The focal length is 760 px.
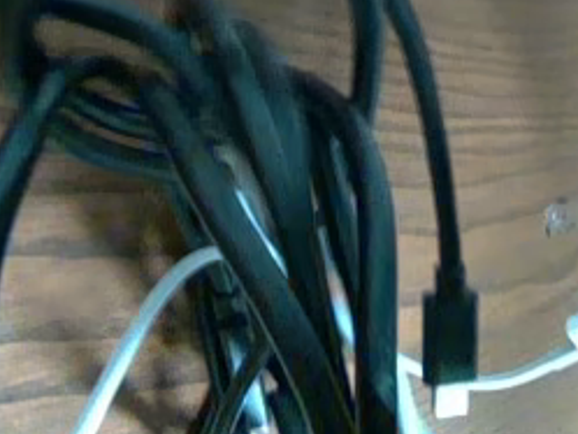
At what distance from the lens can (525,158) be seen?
0.307m

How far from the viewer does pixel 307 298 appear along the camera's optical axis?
0.093 metres

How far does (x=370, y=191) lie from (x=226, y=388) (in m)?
0.089

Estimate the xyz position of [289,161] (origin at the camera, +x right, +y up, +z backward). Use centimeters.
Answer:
(0.0, 0.7, -9.9)

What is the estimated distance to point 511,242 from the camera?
0.307 meters

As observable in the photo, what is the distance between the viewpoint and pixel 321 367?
0.087 meters

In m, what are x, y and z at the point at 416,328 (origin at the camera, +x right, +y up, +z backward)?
(0.045, -0.039, -0.260)

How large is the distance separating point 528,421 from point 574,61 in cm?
16.7

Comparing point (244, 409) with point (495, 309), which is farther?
point (495, 309)

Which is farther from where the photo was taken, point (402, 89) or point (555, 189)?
point (555, 189)

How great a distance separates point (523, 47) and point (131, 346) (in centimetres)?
20.0

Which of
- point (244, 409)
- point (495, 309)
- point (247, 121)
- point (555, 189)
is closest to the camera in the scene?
point (247, 121)

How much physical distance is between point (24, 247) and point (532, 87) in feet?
0.725

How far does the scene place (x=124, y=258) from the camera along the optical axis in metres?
0.172

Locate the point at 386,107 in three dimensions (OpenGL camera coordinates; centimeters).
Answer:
(3.1, 3.4, -23.5)

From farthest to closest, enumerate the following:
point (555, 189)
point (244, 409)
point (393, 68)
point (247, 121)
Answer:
point (555, 189)
point (393, 68)
point (244, 409)
point (247, 121)

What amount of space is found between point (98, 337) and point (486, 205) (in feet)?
0.554

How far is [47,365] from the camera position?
161 millimetres

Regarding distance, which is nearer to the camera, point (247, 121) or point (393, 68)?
point (247, 121)

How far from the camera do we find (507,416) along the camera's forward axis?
32.4 cm

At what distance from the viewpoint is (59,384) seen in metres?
0.164

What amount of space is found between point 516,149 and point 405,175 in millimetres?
78

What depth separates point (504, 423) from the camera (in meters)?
0.323
